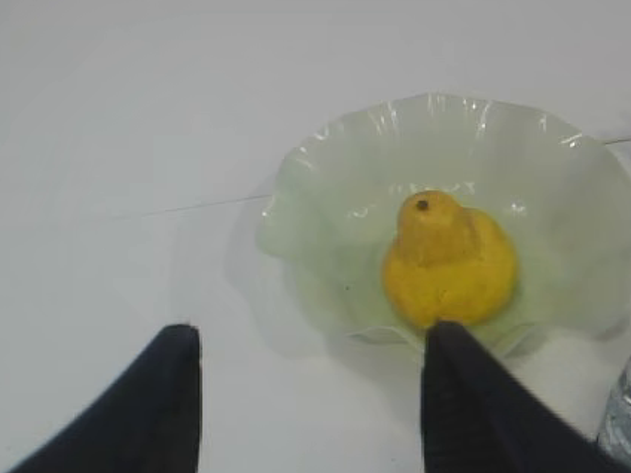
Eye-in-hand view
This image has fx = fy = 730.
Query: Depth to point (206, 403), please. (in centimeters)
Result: approximately 40.8 cm
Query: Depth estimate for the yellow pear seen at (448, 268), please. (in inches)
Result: approximately 15.2 in
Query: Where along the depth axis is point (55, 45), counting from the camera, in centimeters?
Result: approximately 70.4 cm
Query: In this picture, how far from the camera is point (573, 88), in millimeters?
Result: approximately 585 mm
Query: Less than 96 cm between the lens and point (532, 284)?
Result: yes
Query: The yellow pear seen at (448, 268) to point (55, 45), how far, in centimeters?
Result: approximately 49.8 cm
